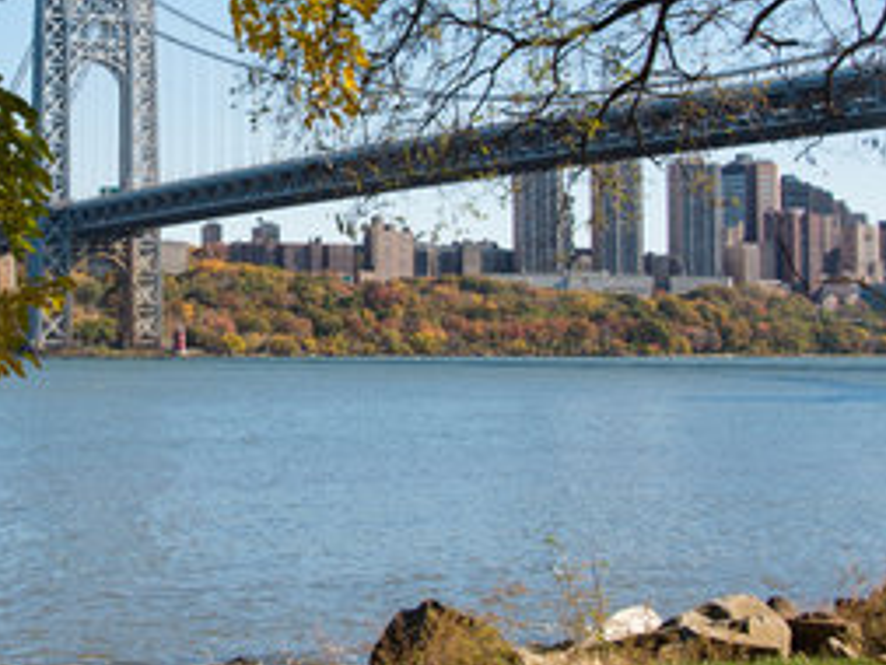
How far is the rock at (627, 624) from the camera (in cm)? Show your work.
Opposite edges: (597, 636), (663, 618)
Physical span ≈ 39.2 cm
Span in pixels = √((663 − 597)² + (636 − 618)²) = 68 px
Focal length ≈ 1680 px
Depth = focal length × physical span ÷ span in pixels = 1680 × 39.2 ÷ 68 = 968.5 cm
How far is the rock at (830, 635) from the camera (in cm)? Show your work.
Opposite edges: (790, 634), (862, 637)
Physical span ≈ 36.8 cm
Span in pixels = √((862 − 790)² + (637 − 634)²) = 72 px
Depth = focal length × physical span ÷ span in pixels = 1680 × 36.8 ÷ 72 = 858.7 cm
